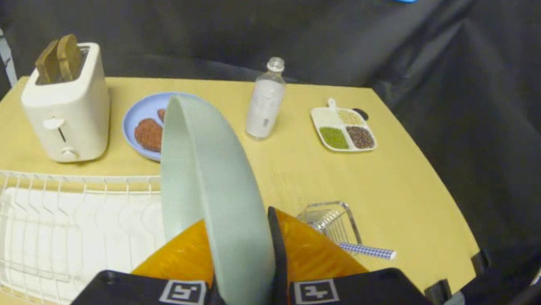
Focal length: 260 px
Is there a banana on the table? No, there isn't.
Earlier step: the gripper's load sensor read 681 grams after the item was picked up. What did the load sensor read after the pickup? The load sensor read 681 grams.
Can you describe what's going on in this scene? A gripper with orange fingers is holding a pale green, plate-like item above a light yellow table. Around it are a white toaster with bread in it, a blue plate with brown food, a clear bottle, a divided dish and a white wire rack. Dark fabric hangs behind the table.
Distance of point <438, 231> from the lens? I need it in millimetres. 516mm.
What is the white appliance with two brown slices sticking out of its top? A toaster.
